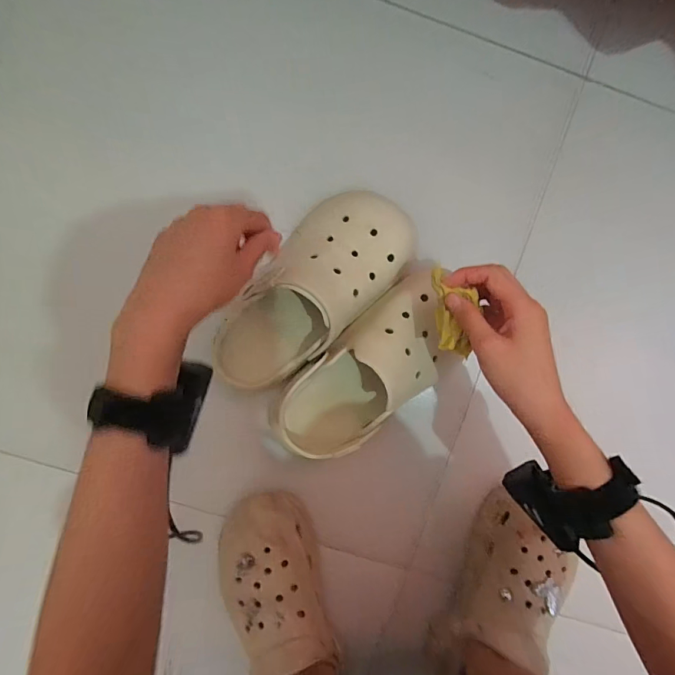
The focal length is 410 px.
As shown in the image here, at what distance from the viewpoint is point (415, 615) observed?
504mm

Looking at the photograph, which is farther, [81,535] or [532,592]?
[532,592]

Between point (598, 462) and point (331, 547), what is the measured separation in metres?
0.32

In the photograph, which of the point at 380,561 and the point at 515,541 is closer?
the point at 515,541

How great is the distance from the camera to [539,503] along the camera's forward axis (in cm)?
34.8

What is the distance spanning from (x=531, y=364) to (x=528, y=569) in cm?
25.9

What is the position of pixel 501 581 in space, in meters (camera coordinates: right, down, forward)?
(0.173, 0.257, 0.427)

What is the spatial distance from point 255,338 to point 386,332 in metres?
0.14

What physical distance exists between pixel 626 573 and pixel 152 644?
12.42 inches

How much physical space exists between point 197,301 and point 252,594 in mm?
320

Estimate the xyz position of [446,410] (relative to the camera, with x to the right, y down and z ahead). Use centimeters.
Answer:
(12.9, 8.6, 47.7)

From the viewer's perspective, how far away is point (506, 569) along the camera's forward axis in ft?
1.41

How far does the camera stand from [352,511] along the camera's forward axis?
484mm

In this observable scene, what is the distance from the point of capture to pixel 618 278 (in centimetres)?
69.9

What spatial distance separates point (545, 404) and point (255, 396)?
11.48 inches

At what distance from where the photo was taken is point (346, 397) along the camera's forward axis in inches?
17.49

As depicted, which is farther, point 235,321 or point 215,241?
point 235,321

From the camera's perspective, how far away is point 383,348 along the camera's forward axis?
14.97 inches

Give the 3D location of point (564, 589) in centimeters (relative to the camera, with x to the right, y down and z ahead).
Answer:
(24.3, 26.9, 43.3)

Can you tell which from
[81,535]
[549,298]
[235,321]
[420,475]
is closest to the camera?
[81,535]

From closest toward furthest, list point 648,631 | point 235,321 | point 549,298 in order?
point 648,631 < point 235,321 < point 549,298

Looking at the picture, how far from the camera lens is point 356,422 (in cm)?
45.3

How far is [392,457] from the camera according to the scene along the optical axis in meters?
0.48
